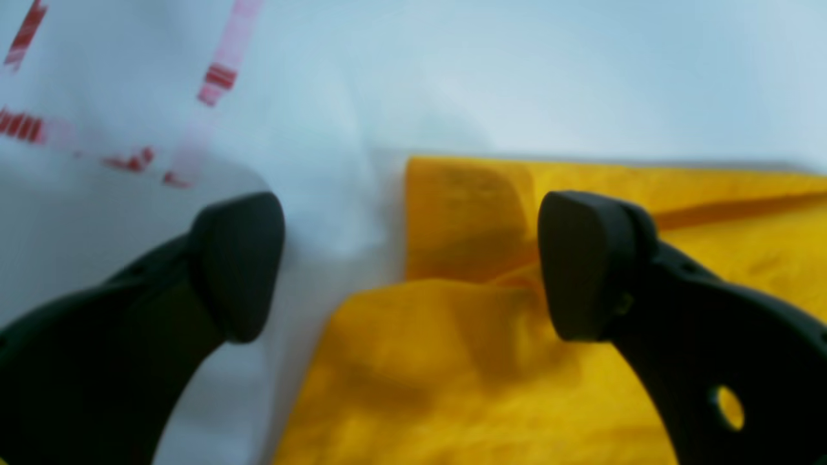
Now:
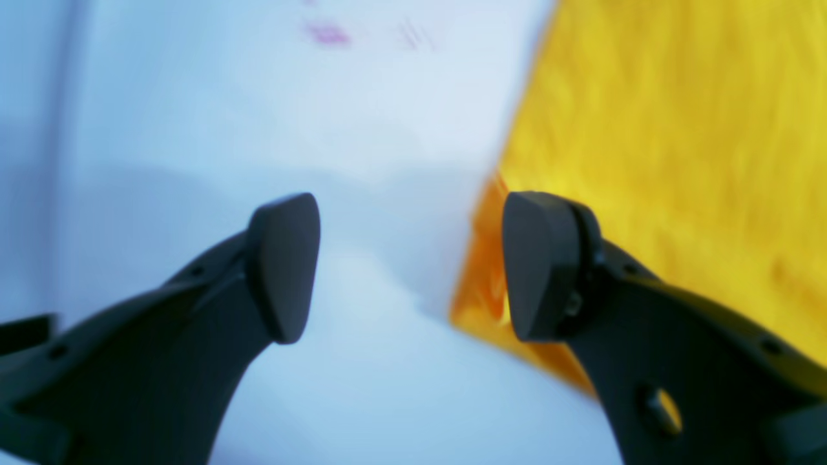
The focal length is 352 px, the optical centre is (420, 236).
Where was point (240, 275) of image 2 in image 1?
on the gripper
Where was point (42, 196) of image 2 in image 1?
out of view
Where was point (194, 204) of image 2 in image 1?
out of view
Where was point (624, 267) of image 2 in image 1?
on the gripper
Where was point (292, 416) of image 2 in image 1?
out of view
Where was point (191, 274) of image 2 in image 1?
on the gripper
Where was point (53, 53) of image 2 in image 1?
out of view
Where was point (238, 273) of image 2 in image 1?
on the gripper
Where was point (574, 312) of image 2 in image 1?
on the gripper
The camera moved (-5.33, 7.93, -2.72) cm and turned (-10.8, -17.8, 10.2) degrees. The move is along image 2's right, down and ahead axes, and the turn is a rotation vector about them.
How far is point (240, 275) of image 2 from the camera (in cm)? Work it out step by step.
In image 1: it moves with the camera, so can't triangulate
Estimated depth ≈ 7.7 cm
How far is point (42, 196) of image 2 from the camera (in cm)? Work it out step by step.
In image 1: out of view, so can't triangulate
Estimated depth ≈ 22.9 cm
